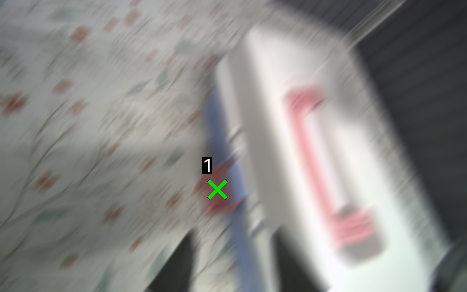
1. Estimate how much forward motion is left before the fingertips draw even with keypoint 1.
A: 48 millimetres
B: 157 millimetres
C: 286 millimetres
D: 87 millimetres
D
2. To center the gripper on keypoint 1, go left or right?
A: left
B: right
A
